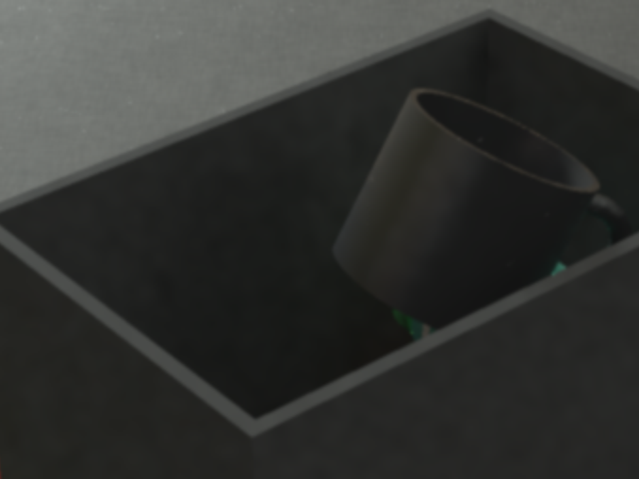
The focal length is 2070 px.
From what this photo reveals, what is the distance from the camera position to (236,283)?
38.60 inches

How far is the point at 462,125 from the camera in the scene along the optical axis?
3.027 ft

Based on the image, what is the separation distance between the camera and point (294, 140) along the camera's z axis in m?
0.966

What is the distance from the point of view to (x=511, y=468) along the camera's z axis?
0.846m

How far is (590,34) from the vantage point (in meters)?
1.488

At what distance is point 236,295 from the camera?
0.984 metres

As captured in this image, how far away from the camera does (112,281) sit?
3.046 feet

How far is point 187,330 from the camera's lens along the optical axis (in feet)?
3.190

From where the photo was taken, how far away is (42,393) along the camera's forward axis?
86.9cm
